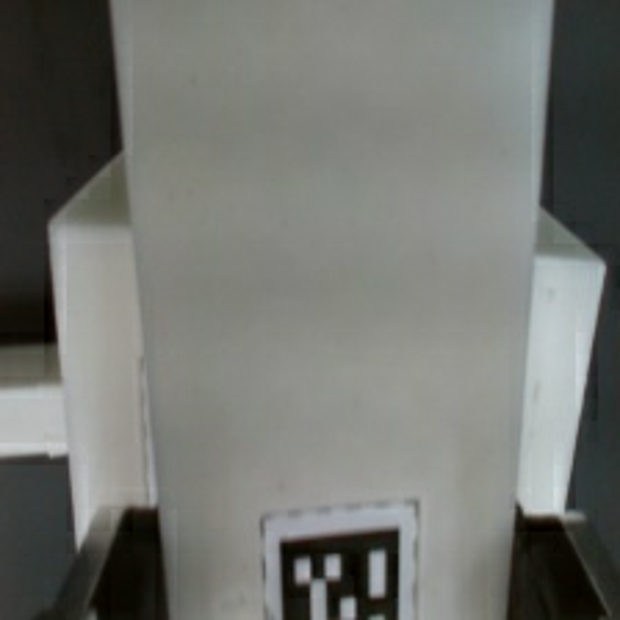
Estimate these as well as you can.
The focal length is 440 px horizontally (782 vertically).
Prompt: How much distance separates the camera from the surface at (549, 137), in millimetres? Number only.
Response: 226

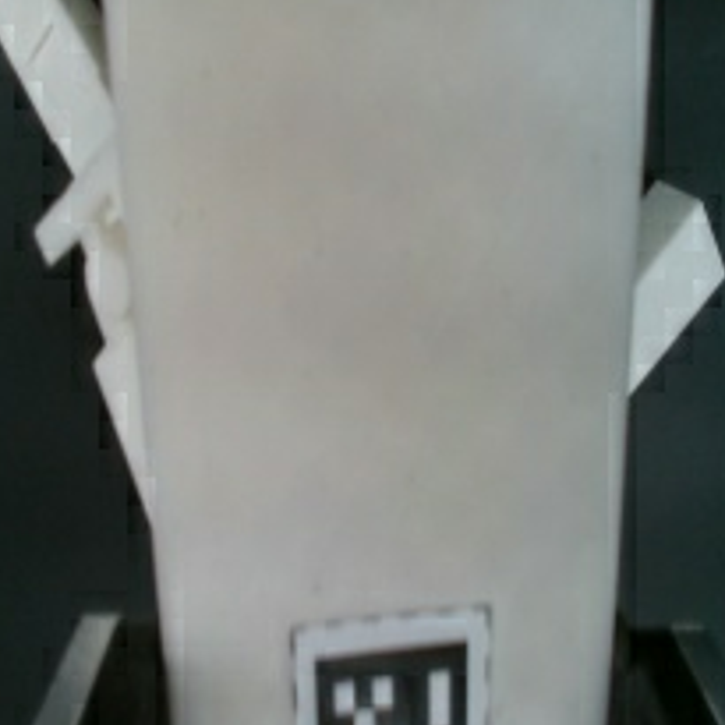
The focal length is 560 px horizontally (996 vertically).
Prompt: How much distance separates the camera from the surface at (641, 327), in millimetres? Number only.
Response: 215

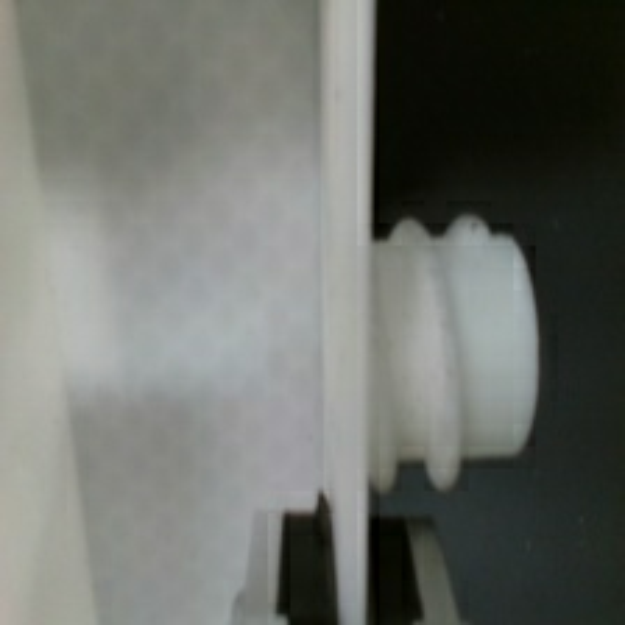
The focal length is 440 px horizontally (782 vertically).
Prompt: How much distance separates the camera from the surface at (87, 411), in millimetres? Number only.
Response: 102

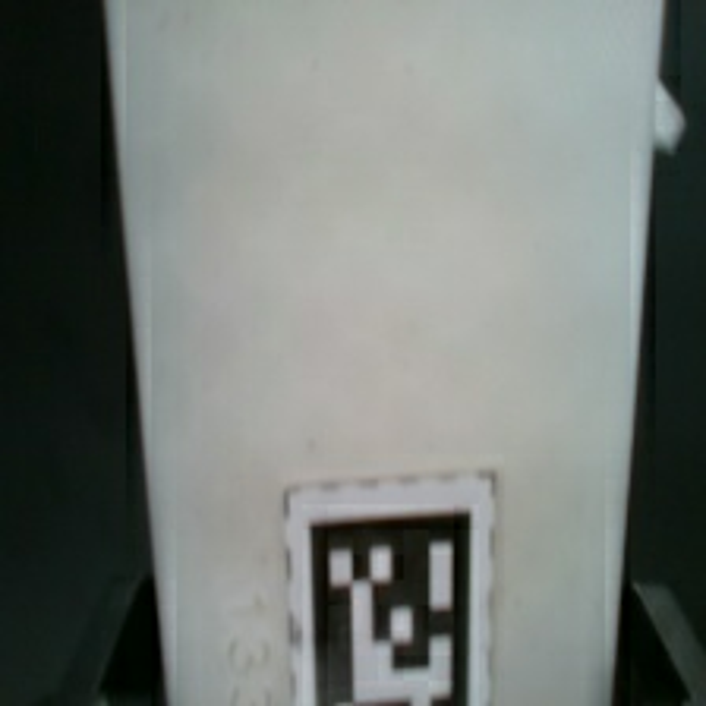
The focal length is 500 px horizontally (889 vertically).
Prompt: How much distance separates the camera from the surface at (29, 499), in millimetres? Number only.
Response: 242

